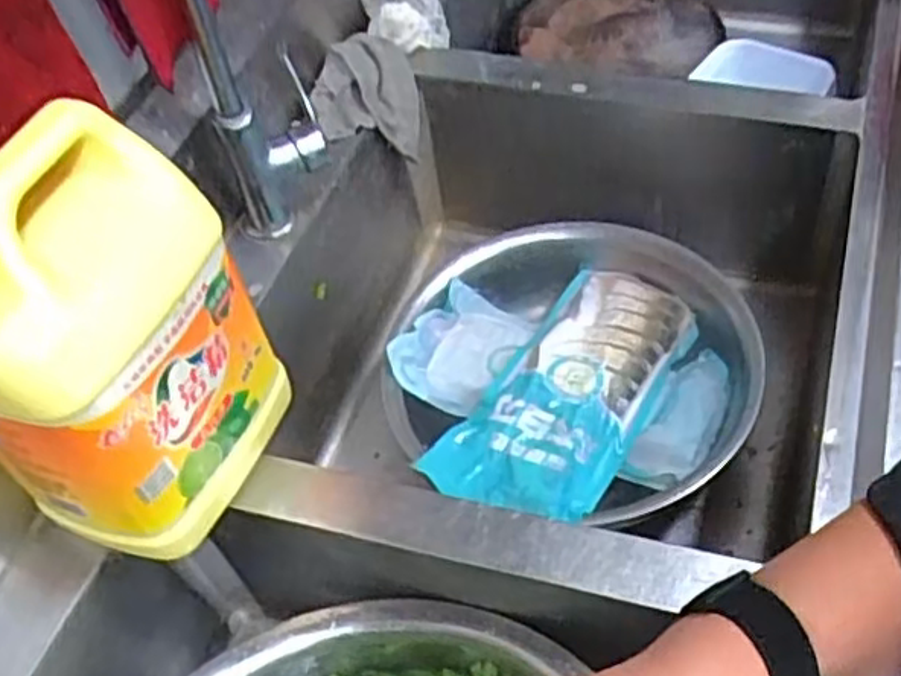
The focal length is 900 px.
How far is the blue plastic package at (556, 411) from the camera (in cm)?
94.2
